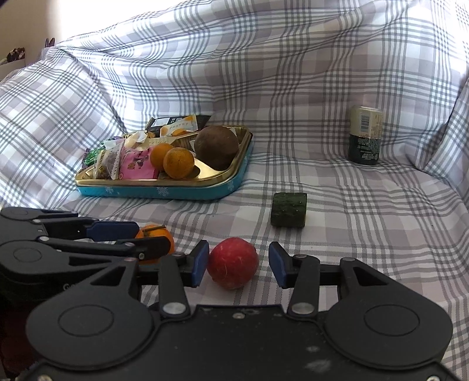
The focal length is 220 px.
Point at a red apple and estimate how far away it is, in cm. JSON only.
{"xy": [233, 263], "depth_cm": 14.9}
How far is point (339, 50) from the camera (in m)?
0.279
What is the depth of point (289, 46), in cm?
29.1
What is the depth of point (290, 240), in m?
0.210
